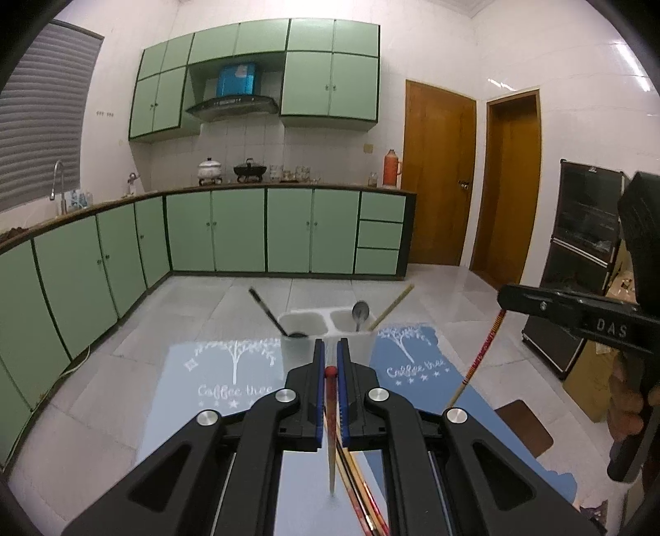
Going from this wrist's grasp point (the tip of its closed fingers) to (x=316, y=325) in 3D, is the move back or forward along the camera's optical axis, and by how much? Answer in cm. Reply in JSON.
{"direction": "forward", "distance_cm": 25.8}

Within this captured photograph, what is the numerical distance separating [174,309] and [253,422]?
5.859 ft

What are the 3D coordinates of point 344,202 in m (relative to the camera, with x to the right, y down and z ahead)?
(0.112, -0.601, 1.881)

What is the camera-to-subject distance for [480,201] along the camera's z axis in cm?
232.2

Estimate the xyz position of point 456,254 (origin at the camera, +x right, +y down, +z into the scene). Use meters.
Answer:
(1.490, -0.304, 2.703)

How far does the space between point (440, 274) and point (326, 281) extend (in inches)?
47.21

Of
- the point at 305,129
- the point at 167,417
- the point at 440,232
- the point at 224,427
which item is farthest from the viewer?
the point at 440,232

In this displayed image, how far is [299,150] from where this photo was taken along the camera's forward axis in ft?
7.130

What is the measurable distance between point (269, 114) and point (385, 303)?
2.026 m

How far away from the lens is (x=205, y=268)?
79.95 inches

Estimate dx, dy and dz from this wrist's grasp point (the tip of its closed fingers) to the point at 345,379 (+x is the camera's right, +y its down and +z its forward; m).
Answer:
(0.006, 0.003, -0.040)

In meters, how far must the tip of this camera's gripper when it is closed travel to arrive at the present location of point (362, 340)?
0.242

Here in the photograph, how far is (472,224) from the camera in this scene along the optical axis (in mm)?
2496

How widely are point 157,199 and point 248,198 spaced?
81.3 cm

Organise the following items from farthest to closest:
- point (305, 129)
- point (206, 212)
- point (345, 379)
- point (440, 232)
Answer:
point (440, 232)
point (305, 129)
point (206, 212)
point (345, 379)

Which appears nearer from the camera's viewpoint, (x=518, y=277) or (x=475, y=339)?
(x=475, y=339)

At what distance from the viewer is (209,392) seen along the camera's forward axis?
360 mm

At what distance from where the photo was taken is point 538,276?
1542 millimetres

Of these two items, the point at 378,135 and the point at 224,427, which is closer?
the point at 224,427

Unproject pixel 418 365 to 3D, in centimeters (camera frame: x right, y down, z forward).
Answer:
(17.6, 16.9, 46.3)

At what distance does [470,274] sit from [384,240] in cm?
125.7

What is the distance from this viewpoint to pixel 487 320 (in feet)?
5.257

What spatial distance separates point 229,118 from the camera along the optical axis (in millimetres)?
1972

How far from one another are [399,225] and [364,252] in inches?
14.39

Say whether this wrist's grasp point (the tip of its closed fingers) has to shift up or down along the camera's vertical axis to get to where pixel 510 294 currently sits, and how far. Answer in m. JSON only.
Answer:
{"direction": "up", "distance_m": 0.025}

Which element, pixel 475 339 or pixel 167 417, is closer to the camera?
pixel 167 417

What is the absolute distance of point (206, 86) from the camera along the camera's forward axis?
1790 millimetres
